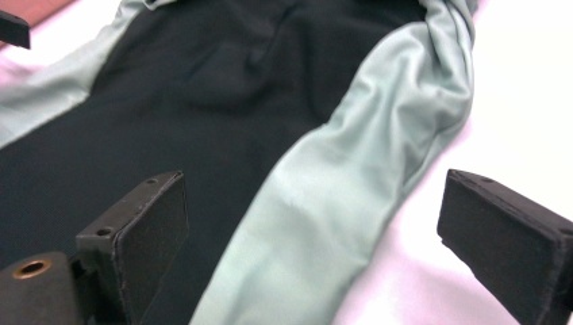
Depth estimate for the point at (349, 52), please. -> ~16.6 cm
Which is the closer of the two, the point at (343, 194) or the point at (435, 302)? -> the point at (435, 302)
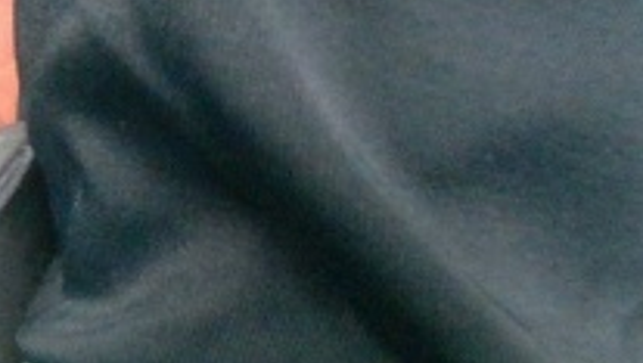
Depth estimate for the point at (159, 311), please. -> ~6.9 cm
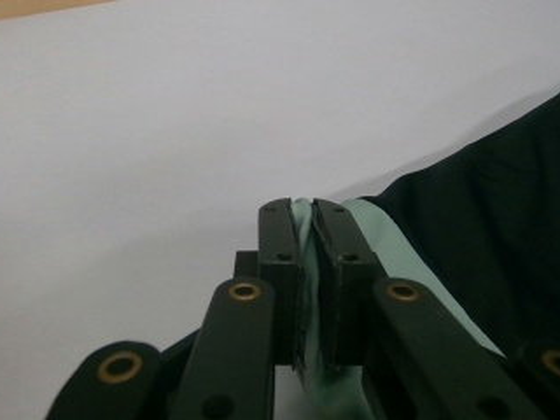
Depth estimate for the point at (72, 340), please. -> ~13.0 cm
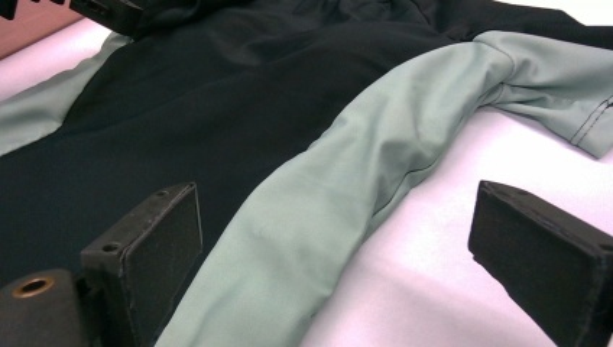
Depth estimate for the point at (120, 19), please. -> ~22.3 cm
